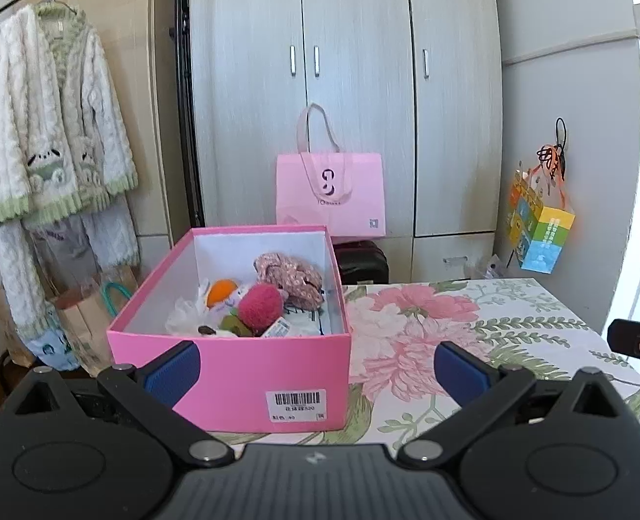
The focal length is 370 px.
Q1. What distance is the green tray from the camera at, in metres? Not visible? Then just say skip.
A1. skip

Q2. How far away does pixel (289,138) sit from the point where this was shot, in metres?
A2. roughly 1.100 m

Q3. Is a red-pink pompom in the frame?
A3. yes

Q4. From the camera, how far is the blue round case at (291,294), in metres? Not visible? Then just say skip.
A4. skip

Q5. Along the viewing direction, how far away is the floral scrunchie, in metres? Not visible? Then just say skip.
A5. roughly 0.469 m

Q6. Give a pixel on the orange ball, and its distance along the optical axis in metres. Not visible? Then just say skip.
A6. (221,291), 0.505 m

